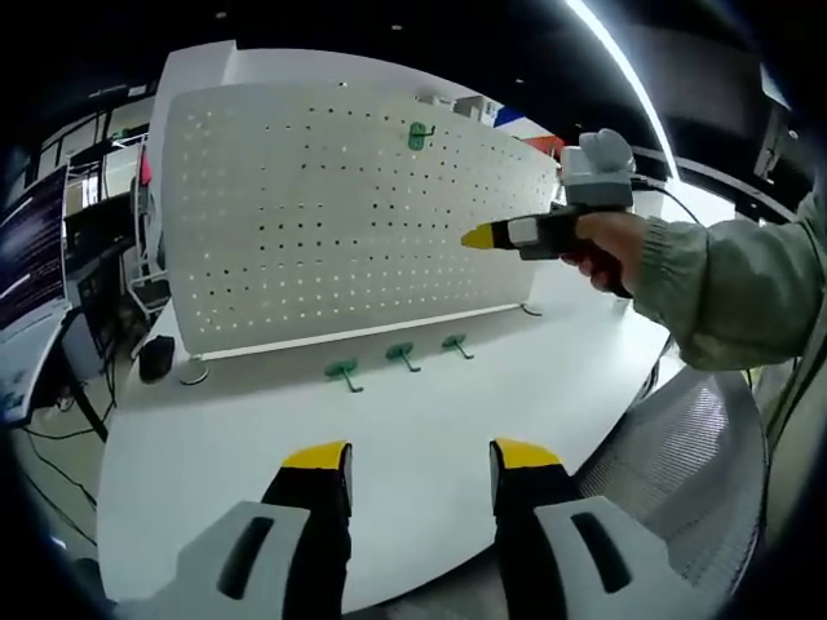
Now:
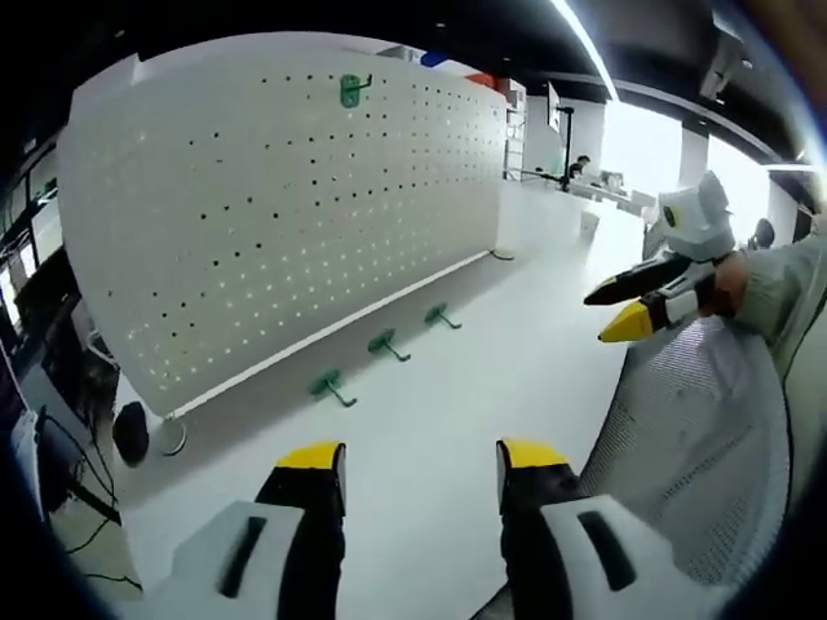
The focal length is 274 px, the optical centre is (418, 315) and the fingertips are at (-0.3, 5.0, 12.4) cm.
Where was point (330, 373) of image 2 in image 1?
[348, 362]
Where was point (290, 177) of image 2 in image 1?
[352, 196]
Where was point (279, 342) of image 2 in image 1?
[313, 329]
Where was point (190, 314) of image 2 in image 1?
[246, 279]
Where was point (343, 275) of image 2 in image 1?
[381, 289]
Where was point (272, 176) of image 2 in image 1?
[336, 191]
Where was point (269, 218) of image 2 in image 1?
[326, 225]
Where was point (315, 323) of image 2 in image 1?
[347, 323]
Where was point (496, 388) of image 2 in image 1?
[491, 412]
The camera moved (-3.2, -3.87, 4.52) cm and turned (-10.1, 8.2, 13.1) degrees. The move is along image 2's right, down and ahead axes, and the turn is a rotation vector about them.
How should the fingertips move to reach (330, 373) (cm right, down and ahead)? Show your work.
In image 1: (348, 362)
Lens distortion: small
Without the rotation = (348, 362) rotated by (10.1, -8.2, -13.1) degrees = (314, 334)
Disparity in y = 334 − 373 = -39 px
Pixels from centre = 334 − 315 = 19 px
Depth = (focal length × move down − pixels from centre × move ahead) / disparity = (274 × (-3.87) − 19 × 4.52) / (-39) = (-1060.38 − 85.88) / (-39) = -1146.26 / (-39) = 29.4 cm
Right of the camera ≈ -9.9 cm
Down from the camera ≈ 6.5 cm
From the fingertips = (right, down, depth) − fingertips = (-9.9, 6.5, 29.4) − (-0.3, 5.0, 12.4) = (-9.6, 1.5, 17.0) cm
Would the fingertips close on that exact spot? no
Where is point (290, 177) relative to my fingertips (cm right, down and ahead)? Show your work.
In image 1: (352, 196)
Lens distortion: too large to triangulate
Depth by eye ≈ 24.2 cm
Right of the camera ≈ -13.7 cm
Down from the camera ≈ -14.7 cm
From the fingertips = (right, down, depth) − fingertips = (-13.7, -14.7, 24.2) − (-0.3, 5.0, 12.4) = (-13.4, -19.7, 11.8) cm
Would the fingertips close on that exact spot? no
